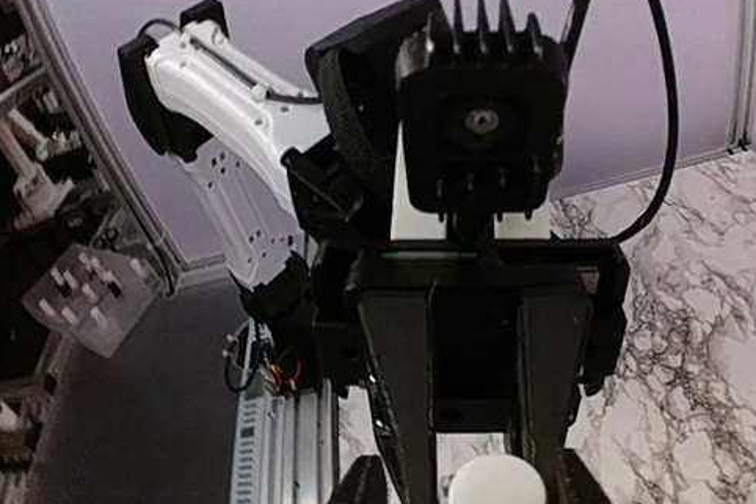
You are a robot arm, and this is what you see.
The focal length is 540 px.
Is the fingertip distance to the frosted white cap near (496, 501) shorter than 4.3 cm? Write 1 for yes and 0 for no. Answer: 1
